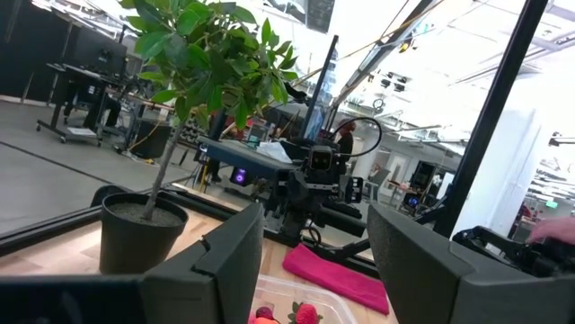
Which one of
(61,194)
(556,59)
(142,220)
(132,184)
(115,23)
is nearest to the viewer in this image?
(142,220)

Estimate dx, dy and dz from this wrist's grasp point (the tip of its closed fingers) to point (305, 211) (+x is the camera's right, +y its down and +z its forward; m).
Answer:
(0.027, 0.090, 0.573)

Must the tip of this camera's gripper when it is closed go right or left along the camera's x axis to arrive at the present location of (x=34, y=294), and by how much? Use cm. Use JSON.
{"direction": "left", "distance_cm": 4.1}

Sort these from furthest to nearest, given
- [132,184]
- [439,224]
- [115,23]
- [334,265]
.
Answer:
[115,23]
[132,184]
[439,224]
[334,265]

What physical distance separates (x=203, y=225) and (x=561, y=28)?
379.3 centimetres

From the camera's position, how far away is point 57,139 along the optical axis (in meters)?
2.982

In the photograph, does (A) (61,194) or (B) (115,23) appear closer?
(A) (61,194)

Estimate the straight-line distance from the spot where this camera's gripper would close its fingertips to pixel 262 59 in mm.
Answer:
359

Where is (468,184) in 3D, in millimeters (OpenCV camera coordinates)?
(436, 48, 706)

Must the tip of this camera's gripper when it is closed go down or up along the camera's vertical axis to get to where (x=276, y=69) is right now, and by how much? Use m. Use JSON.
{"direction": "up", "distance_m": 0.160}

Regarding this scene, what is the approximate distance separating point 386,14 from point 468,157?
3.575 metres

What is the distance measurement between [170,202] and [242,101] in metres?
0.185

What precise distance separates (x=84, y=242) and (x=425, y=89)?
14.842 ft

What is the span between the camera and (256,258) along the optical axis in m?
0.090

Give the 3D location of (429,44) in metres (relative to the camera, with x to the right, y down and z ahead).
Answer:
(1.838, -1.593, 3.818)

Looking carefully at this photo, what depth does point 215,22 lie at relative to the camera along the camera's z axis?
0.389 metres

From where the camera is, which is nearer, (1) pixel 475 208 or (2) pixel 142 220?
(2) pixel 142 220

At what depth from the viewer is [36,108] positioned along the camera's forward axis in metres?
3.681

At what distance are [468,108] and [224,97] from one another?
4.534 m

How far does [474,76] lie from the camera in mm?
3897

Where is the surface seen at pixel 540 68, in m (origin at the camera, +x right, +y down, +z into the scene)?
(2.742, -1.053, 3.152)

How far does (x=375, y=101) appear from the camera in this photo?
4.342 m

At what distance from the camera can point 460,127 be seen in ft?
13.431

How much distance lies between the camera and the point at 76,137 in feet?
10.116

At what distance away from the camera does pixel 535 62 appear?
310.5 centimetres

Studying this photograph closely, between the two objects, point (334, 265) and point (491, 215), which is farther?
point (491, 215)

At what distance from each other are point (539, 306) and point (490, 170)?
398.8cm
